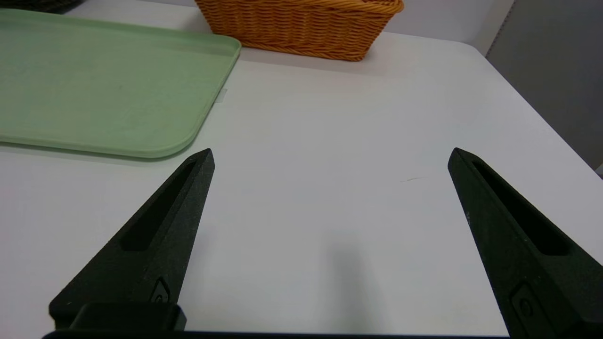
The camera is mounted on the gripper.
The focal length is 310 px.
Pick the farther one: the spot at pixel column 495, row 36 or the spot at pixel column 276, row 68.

the spot at pixel column 495, row 36

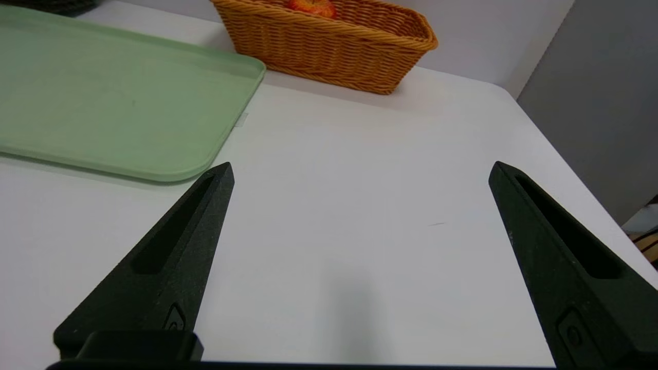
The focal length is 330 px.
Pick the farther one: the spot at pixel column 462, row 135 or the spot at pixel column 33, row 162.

the spot at pixel column 462, row 135

